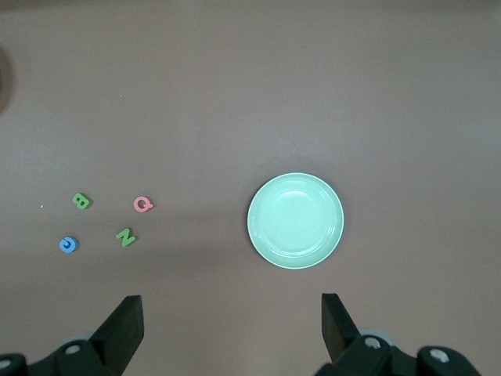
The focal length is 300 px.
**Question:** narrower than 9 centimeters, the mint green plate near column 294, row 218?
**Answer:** no

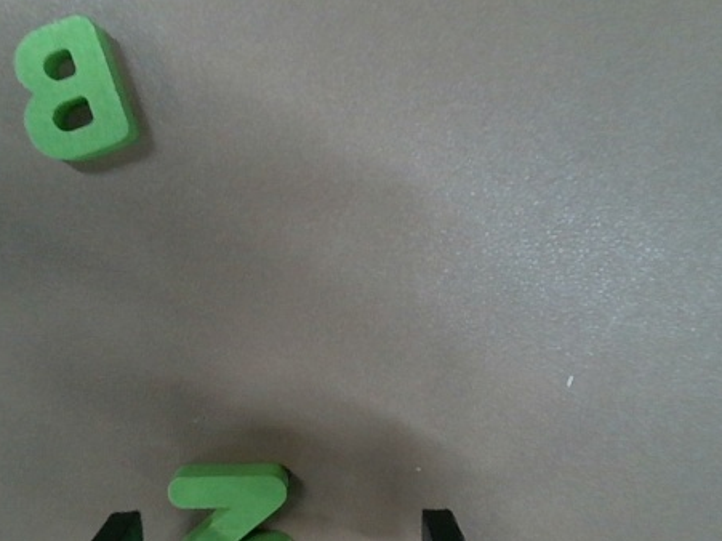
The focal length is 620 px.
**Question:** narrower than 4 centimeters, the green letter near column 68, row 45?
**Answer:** yes

